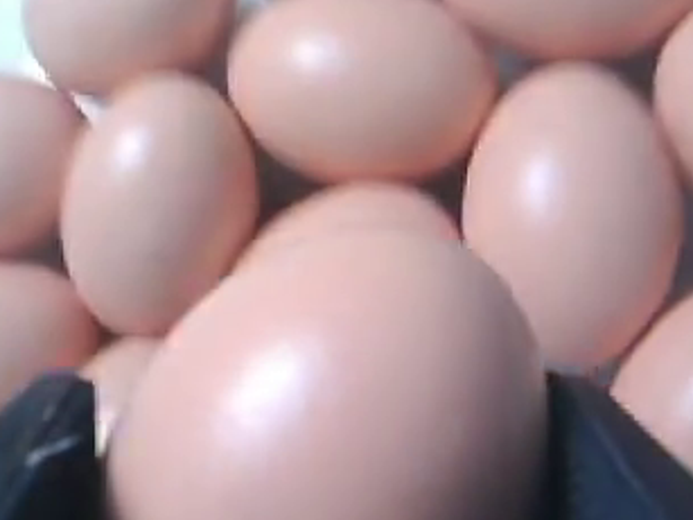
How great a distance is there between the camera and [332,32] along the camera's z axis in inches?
8.77

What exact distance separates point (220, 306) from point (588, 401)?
0.123ft

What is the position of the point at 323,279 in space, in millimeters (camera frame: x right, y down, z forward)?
(-2, 2, 108)

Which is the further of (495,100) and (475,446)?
(495,100)

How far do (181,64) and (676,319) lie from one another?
4.50 inches

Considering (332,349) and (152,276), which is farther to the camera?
(152,276)

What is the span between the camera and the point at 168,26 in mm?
234

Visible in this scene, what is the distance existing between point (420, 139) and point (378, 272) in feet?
0.402

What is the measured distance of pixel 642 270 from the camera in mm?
216

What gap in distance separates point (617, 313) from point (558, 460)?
0.114 meters

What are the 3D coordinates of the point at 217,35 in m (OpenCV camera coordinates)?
(-0.028, -0.049, 0.239)

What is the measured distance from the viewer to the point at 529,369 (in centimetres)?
11.0

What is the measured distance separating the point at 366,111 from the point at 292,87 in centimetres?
1.7

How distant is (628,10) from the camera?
21.7cm

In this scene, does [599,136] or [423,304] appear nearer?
[423,304]

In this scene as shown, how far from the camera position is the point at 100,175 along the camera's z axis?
0.755 ft

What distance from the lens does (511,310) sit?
112 millimetres

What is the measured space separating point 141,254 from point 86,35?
1.95 inches

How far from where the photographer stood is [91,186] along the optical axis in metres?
0.231

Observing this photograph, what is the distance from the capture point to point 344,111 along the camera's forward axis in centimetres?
22.4

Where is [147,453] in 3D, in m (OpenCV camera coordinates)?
(-0.018, 0.018, 0.105)
